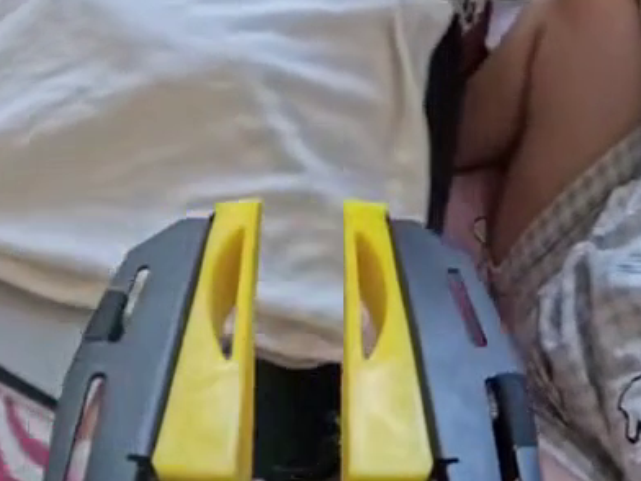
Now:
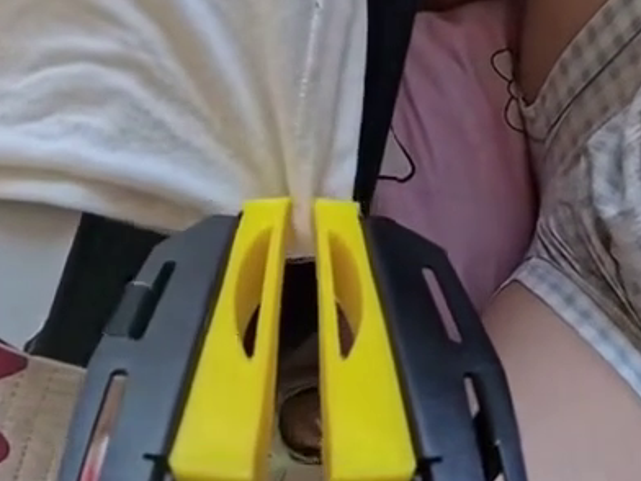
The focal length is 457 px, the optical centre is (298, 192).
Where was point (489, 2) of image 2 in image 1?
[469, 175]
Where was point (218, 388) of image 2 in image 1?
moved
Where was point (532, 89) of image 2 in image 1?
[501, 252]
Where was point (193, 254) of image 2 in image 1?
moved
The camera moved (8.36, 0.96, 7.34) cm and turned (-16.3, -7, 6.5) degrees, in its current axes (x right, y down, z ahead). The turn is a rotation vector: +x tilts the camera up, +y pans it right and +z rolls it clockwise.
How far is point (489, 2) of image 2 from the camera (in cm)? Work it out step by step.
Match in image 1: (469, 175)
Lens distortion: too large to triangulate
Depth ≈ 52.6 cm
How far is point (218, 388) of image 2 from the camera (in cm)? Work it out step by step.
Match in image 1: it moved, so can't triangulate
Depth ≈ 7.3 cm
